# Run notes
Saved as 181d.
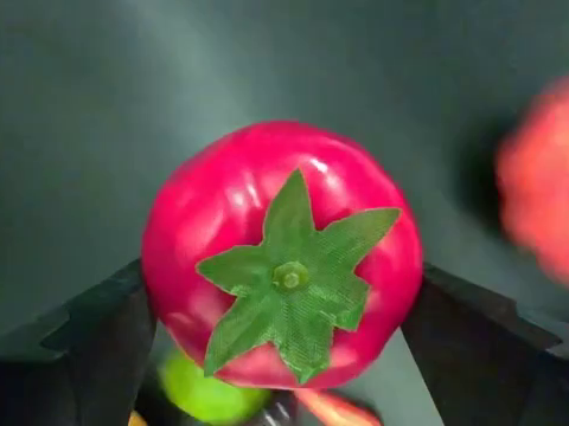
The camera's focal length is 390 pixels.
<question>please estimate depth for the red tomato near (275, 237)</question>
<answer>About 7.9 cm</answer>
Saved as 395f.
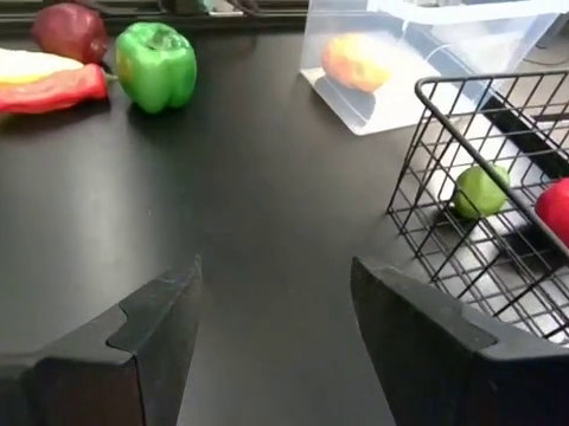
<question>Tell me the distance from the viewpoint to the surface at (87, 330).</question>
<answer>About 6.4 cm</answer>
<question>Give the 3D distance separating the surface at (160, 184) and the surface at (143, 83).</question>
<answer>About 10.2 cm</answer>
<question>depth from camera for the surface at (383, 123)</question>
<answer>About 44.1 cm</answer>
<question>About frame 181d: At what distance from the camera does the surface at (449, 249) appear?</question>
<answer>About 21.6 cm</answer>
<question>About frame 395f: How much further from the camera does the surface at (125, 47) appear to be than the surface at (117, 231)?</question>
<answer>About 5.1 cm</answer>
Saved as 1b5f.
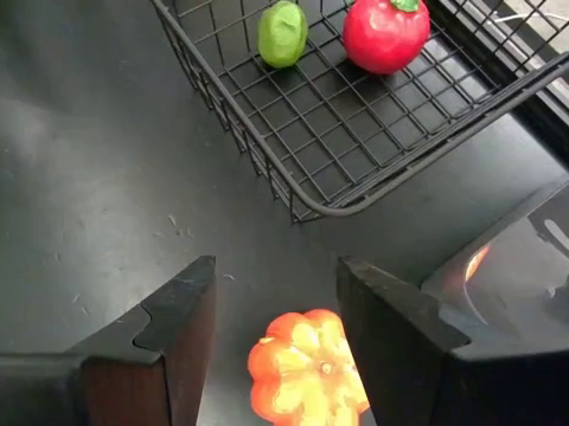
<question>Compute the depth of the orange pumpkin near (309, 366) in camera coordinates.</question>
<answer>About 22.9 cm</answer>
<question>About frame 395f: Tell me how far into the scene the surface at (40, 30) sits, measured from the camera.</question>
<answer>About 39.4 cm</answer>
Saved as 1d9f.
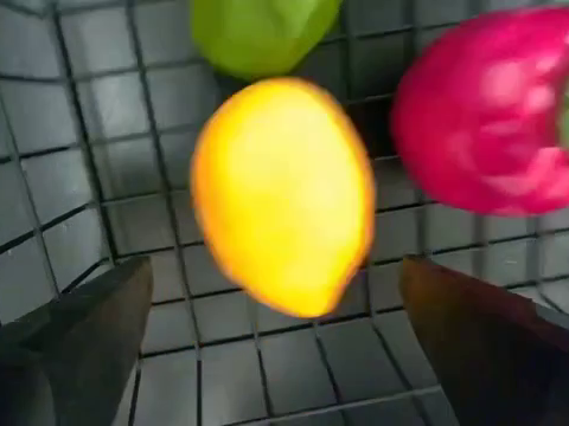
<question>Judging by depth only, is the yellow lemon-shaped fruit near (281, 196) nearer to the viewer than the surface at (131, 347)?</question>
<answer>No</answer>
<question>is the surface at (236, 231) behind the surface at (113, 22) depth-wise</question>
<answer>No</answer>
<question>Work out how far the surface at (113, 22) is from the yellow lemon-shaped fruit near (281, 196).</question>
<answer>About 10.0 cm</answer>
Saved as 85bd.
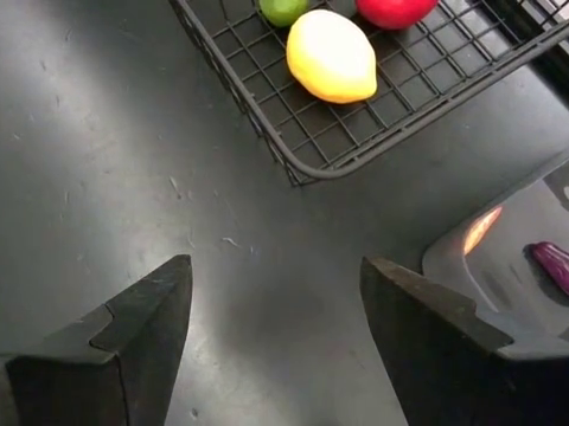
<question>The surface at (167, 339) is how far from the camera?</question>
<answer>About 8.2 cm</answer>
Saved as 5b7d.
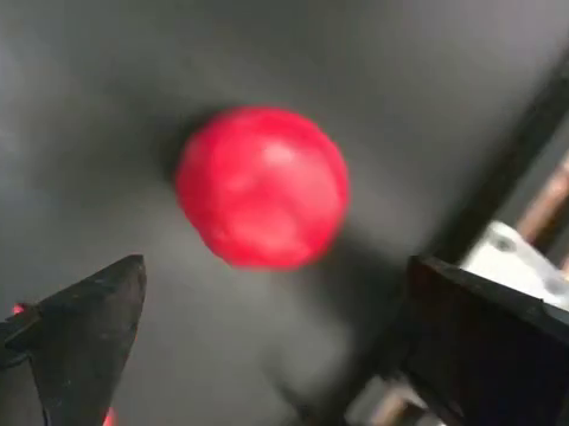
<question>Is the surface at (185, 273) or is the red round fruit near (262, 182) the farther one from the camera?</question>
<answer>The surface at (185, 273)</answer>
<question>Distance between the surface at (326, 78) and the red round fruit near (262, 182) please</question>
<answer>About 8.5 cm</answer>
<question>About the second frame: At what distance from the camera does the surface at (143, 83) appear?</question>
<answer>About 36.6 cm</answer>
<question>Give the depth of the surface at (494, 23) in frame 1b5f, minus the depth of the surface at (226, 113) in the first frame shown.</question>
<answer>14.7 cm</answer>
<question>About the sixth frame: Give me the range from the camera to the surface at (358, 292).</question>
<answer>About 23.8 cm</answer>
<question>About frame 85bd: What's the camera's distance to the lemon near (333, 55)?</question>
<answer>About 28.2 cm</answer>
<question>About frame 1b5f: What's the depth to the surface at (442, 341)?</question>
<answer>About 6.5 cm</answer>
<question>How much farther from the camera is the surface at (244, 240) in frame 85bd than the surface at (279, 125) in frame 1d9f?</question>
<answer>18.1 cm</answer>
